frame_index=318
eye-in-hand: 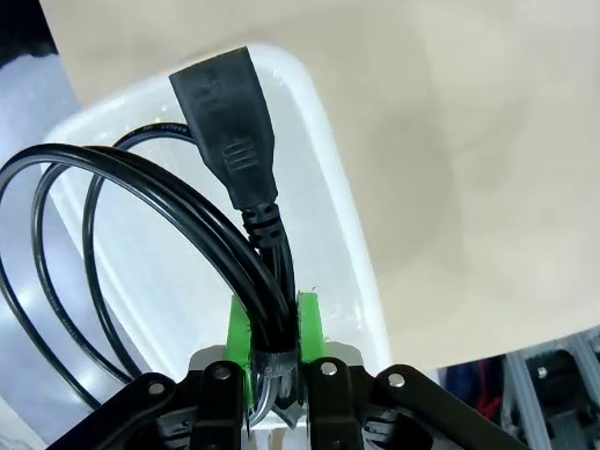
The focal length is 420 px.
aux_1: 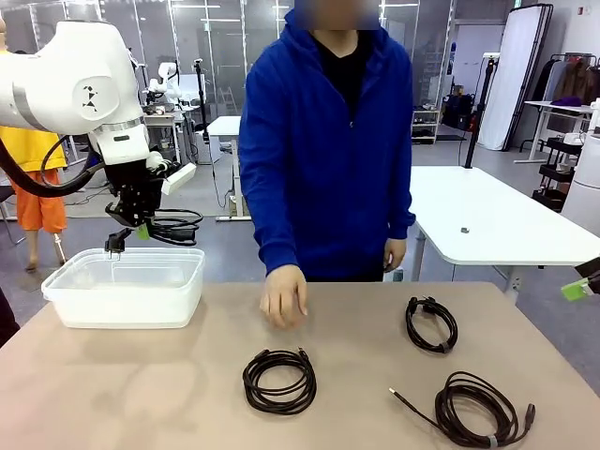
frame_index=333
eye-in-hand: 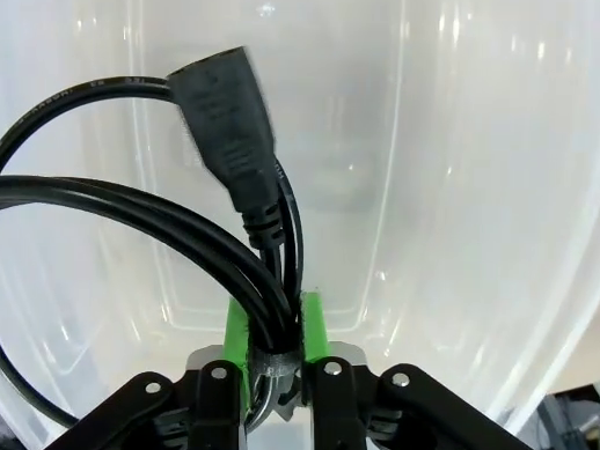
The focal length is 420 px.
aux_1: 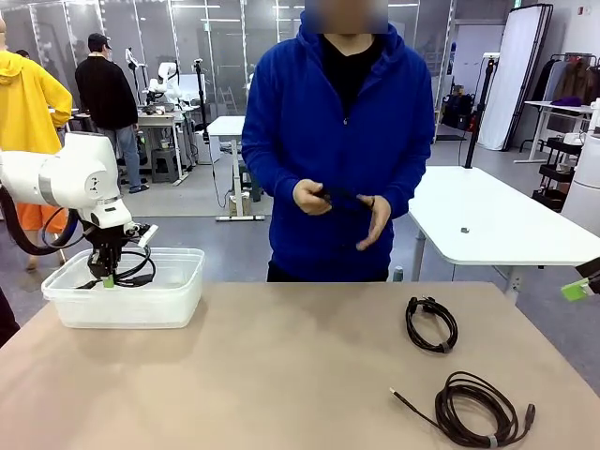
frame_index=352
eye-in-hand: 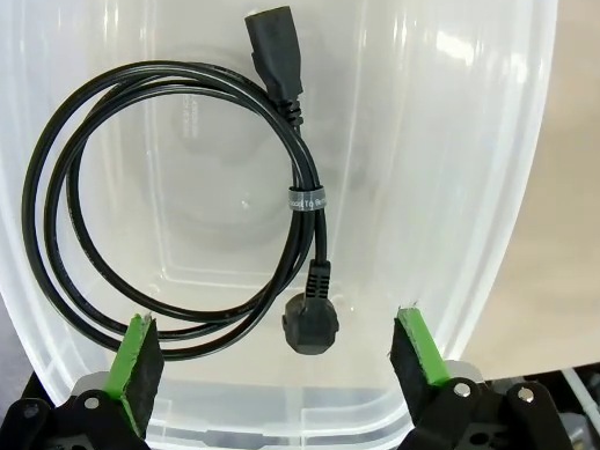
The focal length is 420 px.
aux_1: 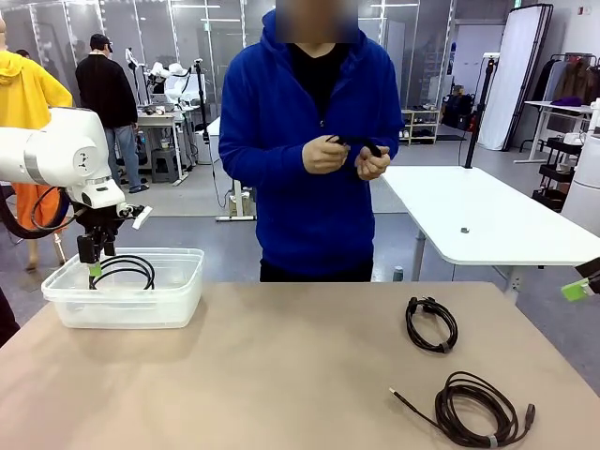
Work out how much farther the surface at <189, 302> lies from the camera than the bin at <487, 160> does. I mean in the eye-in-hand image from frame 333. 49 mm, approximately.
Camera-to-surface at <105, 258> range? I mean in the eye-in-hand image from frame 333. The camera is 202 mm from the surface at <105, 258>.
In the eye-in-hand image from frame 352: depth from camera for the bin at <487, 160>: About 153 mm.
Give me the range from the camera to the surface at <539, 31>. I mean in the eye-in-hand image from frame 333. That's 129 mm.
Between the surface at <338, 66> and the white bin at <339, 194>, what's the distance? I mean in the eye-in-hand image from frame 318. Estimated: 130 mm.
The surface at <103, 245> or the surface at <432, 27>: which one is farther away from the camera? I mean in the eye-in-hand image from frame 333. It's the surface at <103, 245>.
